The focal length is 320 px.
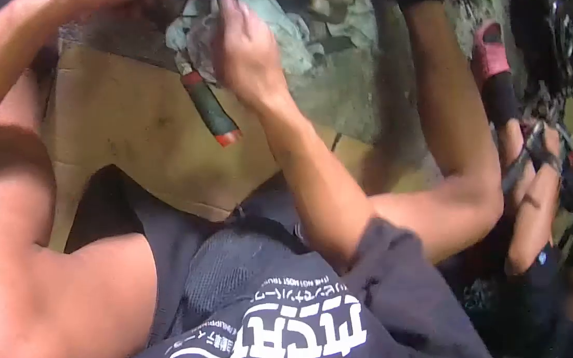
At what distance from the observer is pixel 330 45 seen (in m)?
0.520

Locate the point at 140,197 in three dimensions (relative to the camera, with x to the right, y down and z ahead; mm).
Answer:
(-208, 31, 429)

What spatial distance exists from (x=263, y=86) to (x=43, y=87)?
34.6 cm

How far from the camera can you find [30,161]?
0.662 ft

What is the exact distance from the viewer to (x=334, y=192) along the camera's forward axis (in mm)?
335

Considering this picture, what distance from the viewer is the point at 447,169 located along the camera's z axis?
0.473m

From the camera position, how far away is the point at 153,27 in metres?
0.401

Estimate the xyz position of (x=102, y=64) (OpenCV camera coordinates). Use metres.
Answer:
(-0.265, -0.168, 0.391)

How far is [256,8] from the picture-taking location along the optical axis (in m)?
0.390

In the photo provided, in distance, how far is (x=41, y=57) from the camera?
1.130ft

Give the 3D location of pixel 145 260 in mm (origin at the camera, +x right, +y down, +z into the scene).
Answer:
(-139, 87, 299)

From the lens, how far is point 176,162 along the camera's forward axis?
18.84 inches

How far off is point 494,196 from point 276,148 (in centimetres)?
38.2

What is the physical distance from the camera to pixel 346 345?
241mm

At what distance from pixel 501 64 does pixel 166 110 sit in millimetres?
736
